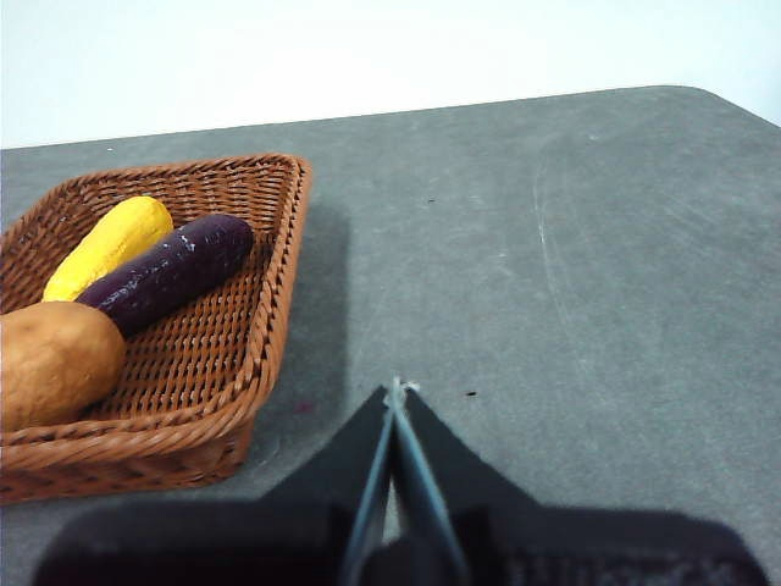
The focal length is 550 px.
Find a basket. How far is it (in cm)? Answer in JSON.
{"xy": [172, 427], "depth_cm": 20.3}
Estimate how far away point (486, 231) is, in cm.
43.5
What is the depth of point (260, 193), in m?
0.43
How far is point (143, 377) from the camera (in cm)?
30.7
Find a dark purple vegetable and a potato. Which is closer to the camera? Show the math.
Dark purple vegetable: pixel (204, 250), depth: about 35.1 cm
Potato: pixel (64, 350), depth: about 25.1 cm
Depths: 25.1 < 35.1
Answer: potato
